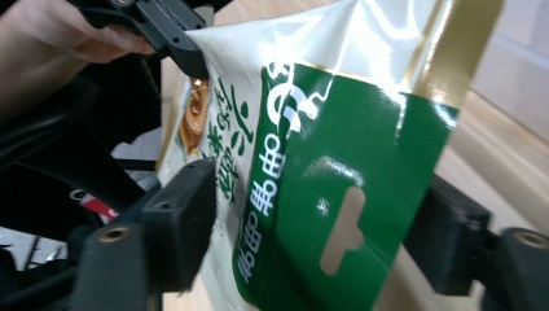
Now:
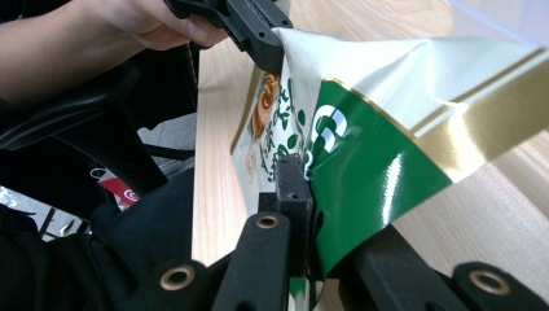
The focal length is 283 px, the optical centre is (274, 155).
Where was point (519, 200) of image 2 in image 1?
[468, 173]
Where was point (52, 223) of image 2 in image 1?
[39, 252]
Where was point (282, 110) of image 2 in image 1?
[224, 111]
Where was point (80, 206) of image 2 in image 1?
[66, 231]
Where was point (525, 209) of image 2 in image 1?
[473, 181]
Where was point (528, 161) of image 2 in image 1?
[474, 135]
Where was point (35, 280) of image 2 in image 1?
out of view
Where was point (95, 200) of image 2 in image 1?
[80, 222]
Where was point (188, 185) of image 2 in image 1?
hidden
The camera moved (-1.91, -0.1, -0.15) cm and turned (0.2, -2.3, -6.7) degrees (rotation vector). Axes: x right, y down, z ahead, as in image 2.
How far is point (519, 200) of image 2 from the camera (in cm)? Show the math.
Same point in image 1: (468, 173)
Lens distortion: small
Corrected for the turn = (468, 173) rotated by (-0.2, 2.3, 6.7) degrees = (482, 198)
Shift in x = 482 - 519 = -37 px
Pixels from centre = 482 - 274 = 208 px
Depth = (focal length · move right - pixels from centre · move ahead) / shift = (283 · (-1.91) - 208 · (-0.15)) / (-37) = (-540.53 - (-31.2)) / (-37) = -509.33 / (-37) = 13.8 cm
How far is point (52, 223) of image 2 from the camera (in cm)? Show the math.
Same point in image 1: (39, 252)
Lens distortion: small
Corrected for the turn = (39, 252) rotated by (-0.2, 2.3, 6.7) degrees = (48, 223)
Shift in x = 48 - 52 = -4 px, too small to triangulate
Estimated depth ≈ 137.8 cm
